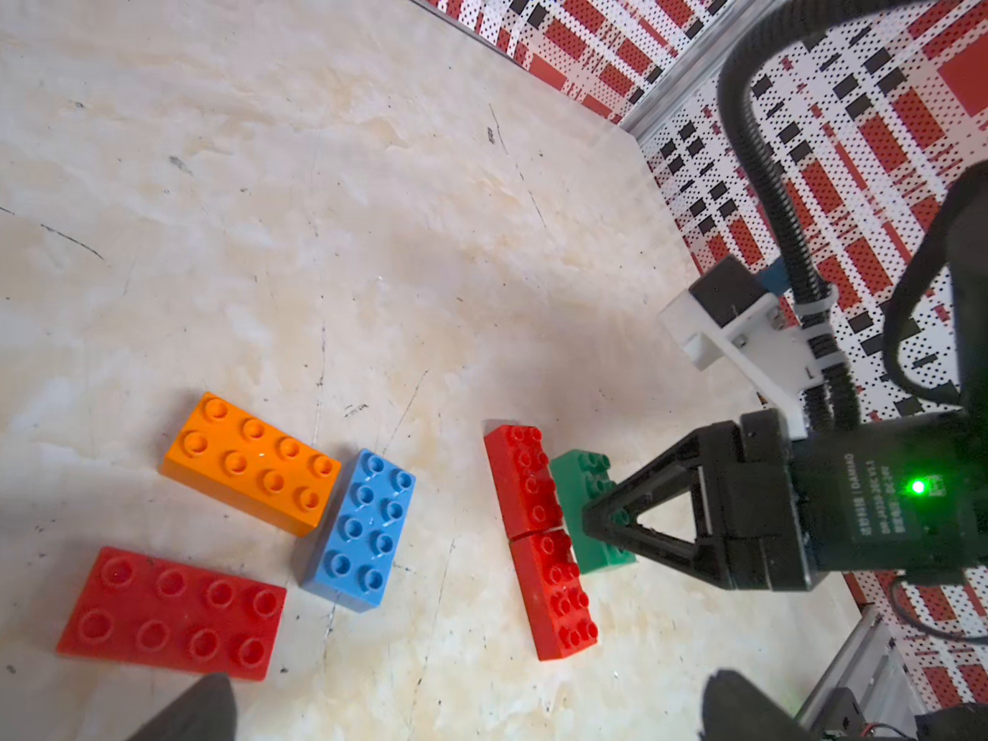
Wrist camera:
Taking x as the pixel column, increasing rightward, which object would argmin over x return: the orange brick seen at column 250, row 462 or the green brick seen at column 574, row 489? Format: JSON Answer: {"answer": "the orange brick"}
Is the orange brick seen at column 250, row 462 lost if only the left half of the frame is kept? Format: JSON Answer: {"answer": "no"}
Suppose the blue brick seen at column 360, row 528 stays put and the green brick seen at column 574, row 489 gets nudged toward it. Seen from the camera, does the green brick seen at column 574, row 489 slide right or left? Format: JSON Answer: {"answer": "left"}
